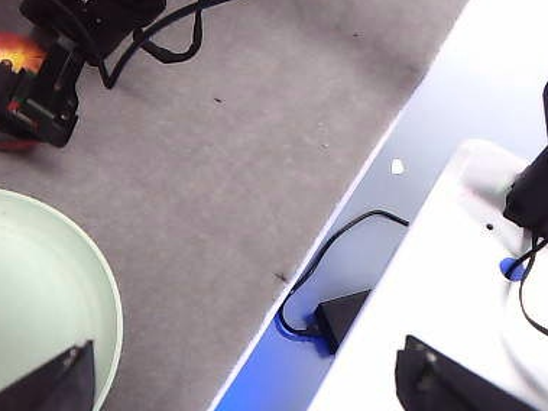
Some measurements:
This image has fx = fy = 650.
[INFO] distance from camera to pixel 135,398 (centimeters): 40
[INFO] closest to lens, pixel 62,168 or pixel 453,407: pixel 453,407
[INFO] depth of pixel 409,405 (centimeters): 12
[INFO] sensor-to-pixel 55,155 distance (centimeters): 48
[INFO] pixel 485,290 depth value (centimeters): 49
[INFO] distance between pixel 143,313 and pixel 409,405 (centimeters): 33
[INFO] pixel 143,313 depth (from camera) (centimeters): 43
